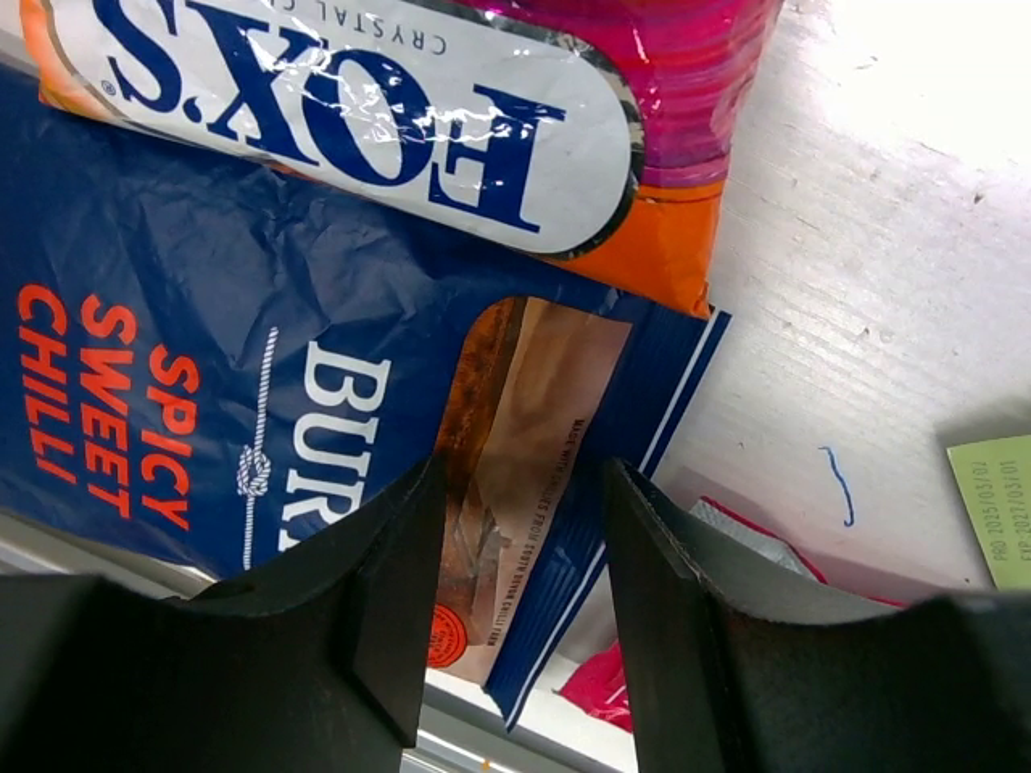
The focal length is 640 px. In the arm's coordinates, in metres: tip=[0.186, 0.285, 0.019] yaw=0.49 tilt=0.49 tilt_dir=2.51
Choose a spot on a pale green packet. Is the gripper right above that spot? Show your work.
Pale green packet: pixel (991, 500)
Spot straight below the gripper: (522, 472)
Offset right in the picture ≈ 0.101 m
Offset up in the picture ≈ 0.004 m
Picture right, in the arm's axes = (cos(yaw), sin(yaw)) = (cos(0.49), sin(0.49)) = (0.882, 0.471)
Picture up, in the arm's axes = (-sin(yaw), cos(yaw)) = (-0.471, 0.882)
Move = offset right × picture right + offset up × picture up = 0.101 × (0.882, 0.471) + 0.004 × (-0.471, 0.882) = (0.087, 0.051) m
Goal = tip + move = (0.186, 0.285) + (0.087, 0.051) = (0.273, 0.336) m
Distance to move = √(0.087² + 0.051²) = 0.101 m
Lined up (within 0.02 m)? 0.101 ≥ 0.02, so no
